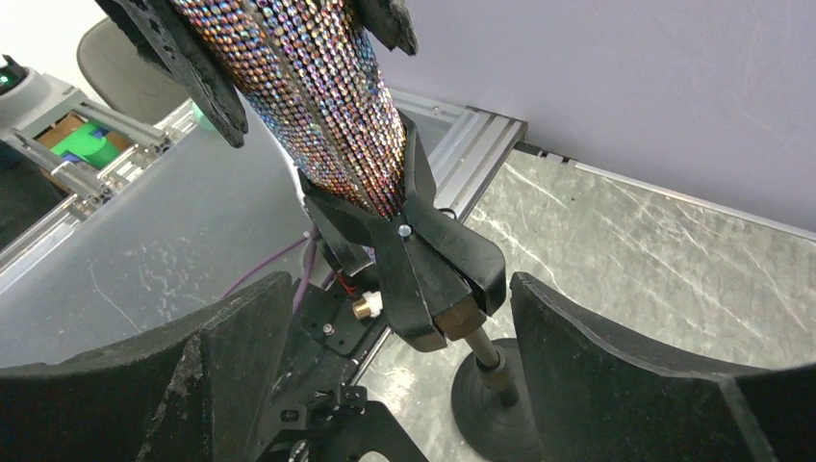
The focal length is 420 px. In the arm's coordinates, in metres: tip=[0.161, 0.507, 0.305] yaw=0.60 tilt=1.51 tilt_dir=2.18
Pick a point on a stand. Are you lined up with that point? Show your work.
Stand: at (423, 274)
Going straight down, the gripper lands at: (399, 281)
Error right in the picture ≈ 0.010 m
Error up in the picture ≈ -0.010 m
Picture right, in the arm's axes = (cos(yaw), sin(yaw)) = (cos(0.60), sin(0.60)) = (0.825, 0.565)
Picture up, in the arm's axes = (-sin(yaw), cos(yaw)) = (-0.565, 0.825)
Move = error right × picture right + error up × picture up = 0.010 × (0.825, 0.565) + (-0.010) × (-0.565, 0.825) = (0.014, -0.003) m
Goal = tip + move = (0.161, 0.507) + (0.014, -0.003) = (0.175, 0.504) m
Distance to move = √(0.014² + (-0.003)²) = 0.014 m
Lined up (within 0.02 m)? 0.014 < 0.02, so yes
